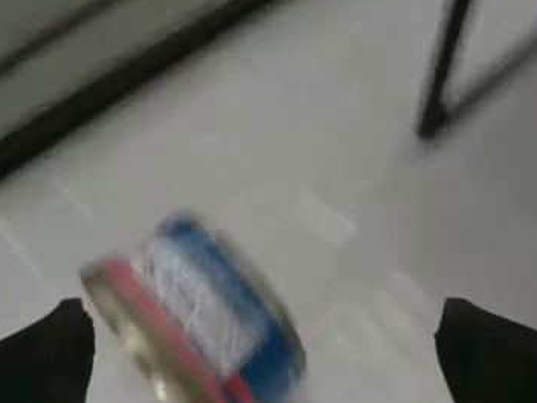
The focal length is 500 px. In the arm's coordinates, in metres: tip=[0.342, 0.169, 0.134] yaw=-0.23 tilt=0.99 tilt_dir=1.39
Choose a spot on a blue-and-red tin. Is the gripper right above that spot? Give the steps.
Blue-and-red tin: pixel (197, 332)
Going straight down, the gripper lands at: (266, 387)
Error right in the picture ≈ -0.019 m
Error up in the picture ≈ 0.011 m
Picture right, in the arm's axes = (cos(yaw), sin(yaw)) = (cos(-0.23), sin(-0.23)) = (0.974, -0.228)
Picture up, in the arm's axes = (-sin(yaw), cos(yaw)) = (0.228, 0.974)
Move = error right × picture right + error up × picture up = -0.019 × (0.974, -0.228) + 0.011 × (0.228, 0.974) = (-0.016, 0.015) m
New position = tip + move = (0.342, 0.169) + (-0.016, 0.015) = (0.326, 0.184) m
Distance to move = √((-0.016)² + 0.015²) = 0.022 m
Lined up (within 0.02 m)? 0.022 ≥ 0.02, so no
